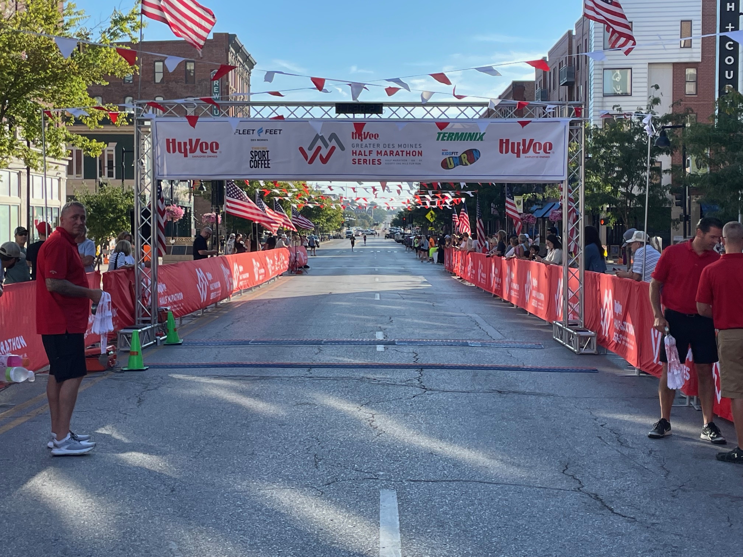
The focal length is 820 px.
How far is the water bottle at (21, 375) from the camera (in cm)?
629.3
